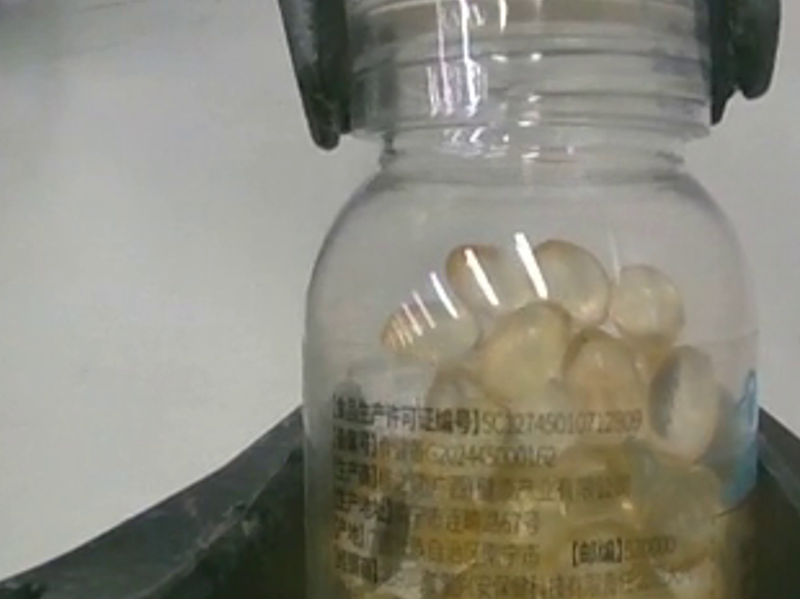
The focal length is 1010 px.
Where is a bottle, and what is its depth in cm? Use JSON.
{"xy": [530, 324], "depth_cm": 9.6}
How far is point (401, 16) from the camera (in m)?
0.103
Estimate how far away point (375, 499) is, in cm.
9.8
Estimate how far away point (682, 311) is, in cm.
10.2
